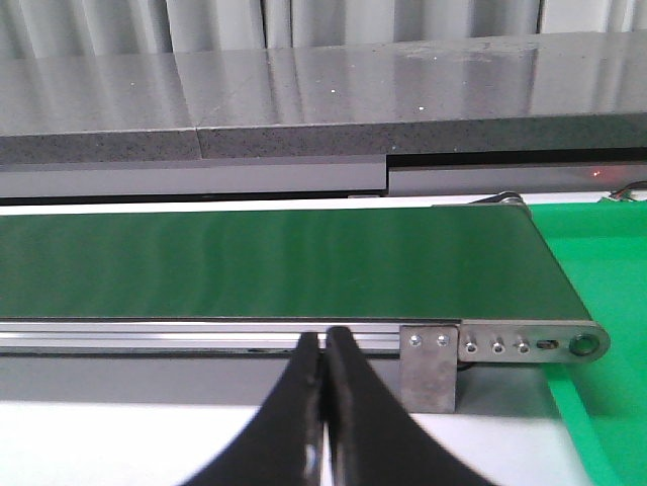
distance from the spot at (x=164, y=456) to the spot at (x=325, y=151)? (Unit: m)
0.368

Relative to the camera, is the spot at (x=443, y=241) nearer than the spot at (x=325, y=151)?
Yes

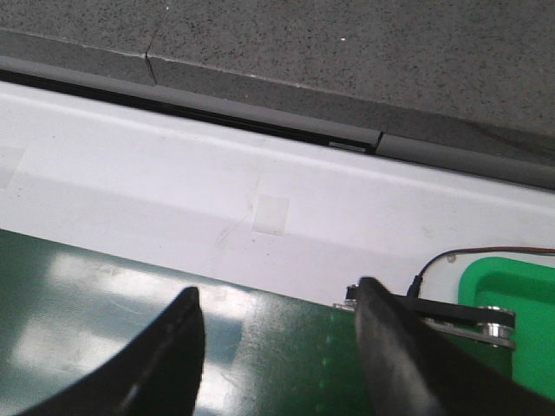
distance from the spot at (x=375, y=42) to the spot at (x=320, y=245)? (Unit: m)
0.186

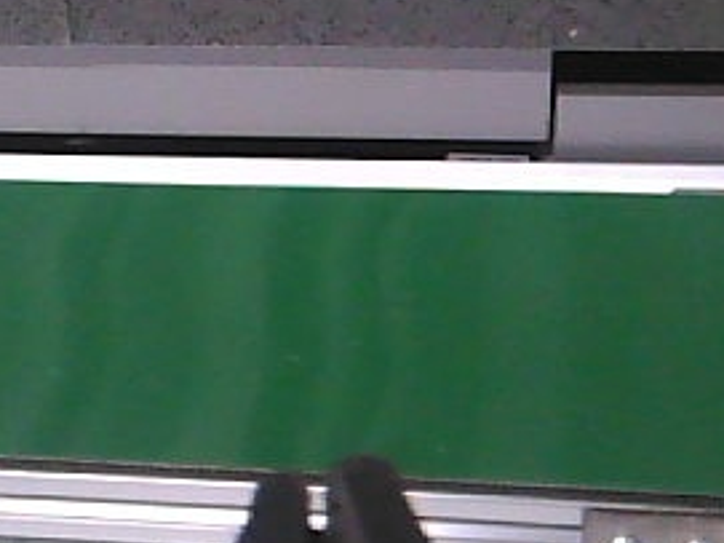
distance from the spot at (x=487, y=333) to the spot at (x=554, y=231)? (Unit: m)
0.061

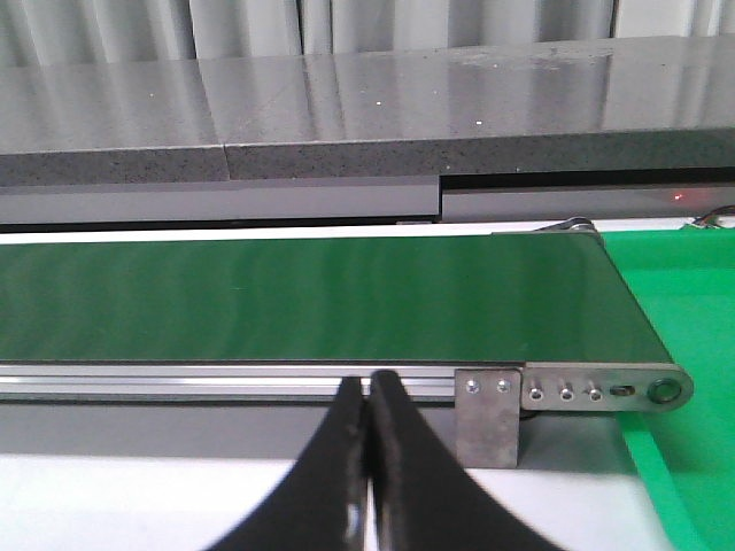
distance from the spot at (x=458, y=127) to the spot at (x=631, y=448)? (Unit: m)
0.381

